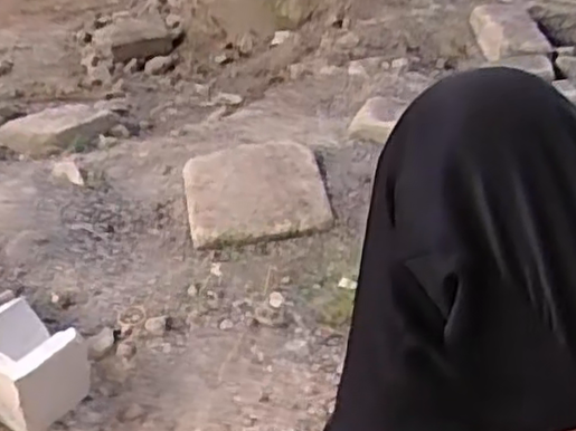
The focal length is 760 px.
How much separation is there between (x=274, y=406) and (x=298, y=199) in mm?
335

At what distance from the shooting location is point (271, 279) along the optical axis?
1.025 metres

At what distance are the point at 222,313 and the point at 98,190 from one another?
37.9 centimetres

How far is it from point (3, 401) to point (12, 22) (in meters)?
1.691

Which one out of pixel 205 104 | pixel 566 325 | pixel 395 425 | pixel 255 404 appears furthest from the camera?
pixel 205 104

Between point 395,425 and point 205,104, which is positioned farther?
point 205,104

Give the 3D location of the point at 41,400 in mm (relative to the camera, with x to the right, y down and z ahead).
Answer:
(-275, 206, 821)

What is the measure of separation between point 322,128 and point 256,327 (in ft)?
1.659

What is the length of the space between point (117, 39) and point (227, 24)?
0.288 meters

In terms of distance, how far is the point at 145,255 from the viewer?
1.071 m

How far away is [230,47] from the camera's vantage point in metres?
1.989

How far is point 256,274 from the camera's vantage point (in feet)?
3.380

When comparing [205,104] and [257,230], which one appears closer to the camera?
[257,230]

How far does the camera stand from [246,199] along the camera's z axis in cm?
109.6

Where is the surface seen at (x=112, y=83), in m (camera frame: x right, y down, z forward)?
(-0.447, -0.331, 1.934)

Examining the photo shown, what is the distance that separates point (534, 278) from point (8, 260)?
0.804m

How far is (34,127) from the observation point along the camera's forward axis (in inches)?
62.33

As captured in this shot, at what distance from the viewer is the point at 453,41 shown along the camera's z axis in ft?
5.474

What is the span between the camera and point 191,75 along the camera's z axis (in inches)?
77.81

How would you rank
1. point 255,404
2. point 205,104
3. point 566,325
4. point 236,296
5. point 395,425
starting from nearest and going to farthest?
point 566,325 → point 395,425 → point 255,404 → point 236,296 → point 205,104

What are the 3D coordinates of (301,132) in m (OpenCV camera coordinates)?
(0.020, -0.140, 1.327)

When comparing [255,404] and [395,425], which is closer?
[395,425]

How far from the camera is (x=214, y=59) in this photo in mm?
2008
